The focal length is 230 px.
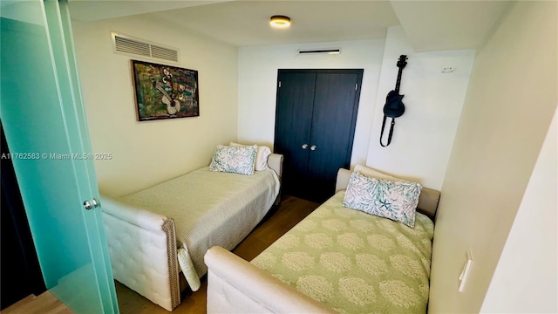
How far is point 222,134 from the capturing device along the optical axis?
3291 mm

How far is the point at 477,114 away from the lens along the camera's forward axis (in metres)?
1.23

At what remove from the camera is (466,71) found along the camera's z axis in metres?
1.85

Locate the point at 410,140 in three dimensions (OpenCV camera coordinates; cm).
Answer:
(127, -16, 218)

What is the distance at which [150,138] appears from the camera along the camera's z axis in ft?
7.68

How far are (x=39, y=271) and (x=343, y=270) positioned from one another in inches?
87.5

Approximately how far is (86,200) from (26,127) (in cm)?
63

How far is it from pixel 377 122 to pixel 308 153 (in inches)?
43.2

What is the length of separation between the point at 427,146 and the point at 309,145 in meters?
1.41

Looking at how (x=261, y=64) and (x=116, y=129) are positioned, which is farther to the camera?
(x=261, y=64)

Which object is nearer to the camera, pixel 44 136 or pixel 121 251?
pixel 44 136

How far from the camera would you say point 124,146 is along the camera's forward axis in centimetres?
213

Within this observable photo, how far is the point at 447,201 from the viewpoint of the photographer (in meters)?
1.55

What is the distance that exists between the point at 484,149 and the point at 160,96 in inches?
101

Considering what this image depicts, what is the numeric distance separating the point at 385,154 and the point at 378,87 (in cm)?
68

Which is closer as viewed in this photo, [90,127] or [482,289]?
[482,289]

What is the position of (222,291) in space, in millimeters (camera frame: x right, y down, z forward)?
(-296, 709, 1188)

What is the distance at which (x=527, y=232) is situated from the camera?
1.51 ft

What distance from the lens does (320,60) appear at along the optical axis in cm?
284

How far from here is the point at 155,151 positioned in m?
2.42

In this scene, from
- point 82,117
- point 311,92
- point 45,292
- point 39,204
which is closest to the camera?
point 82,117

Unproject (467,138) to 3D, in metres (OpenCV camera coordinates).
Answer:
(1.13, -0.11, 1.35)

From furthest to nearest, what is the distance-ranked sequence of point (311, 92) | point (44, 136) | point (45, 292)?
point (311, 92) > point (45, 292) > point (44, 136)
